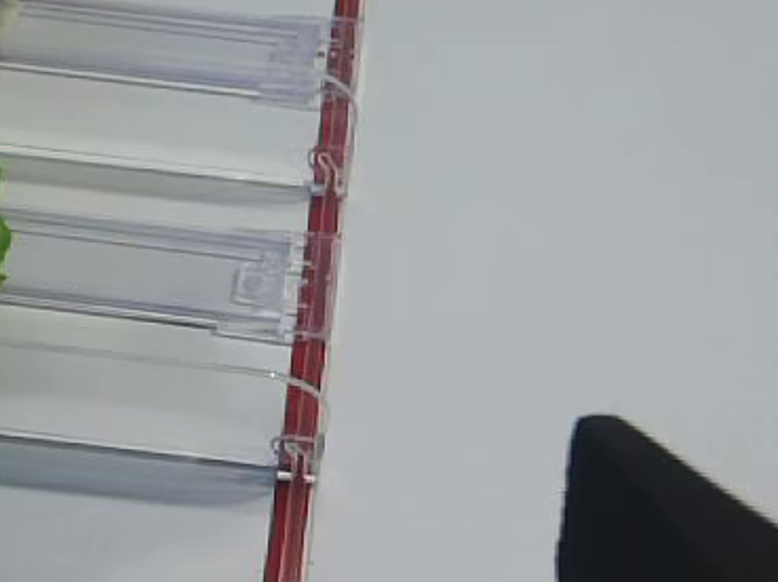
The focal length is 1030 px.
Input: How far must you still advance to be level with the red strip seen at [313, 410]? [cm] Format: JSON
Output: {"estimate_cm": 16.5}
Input: To get my fingers lined up with the red strip seen at [313, 410], which way and how far do I move sideways? [cm] Format: JSON Use signs: + is right.
Output: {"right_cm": 1.0}
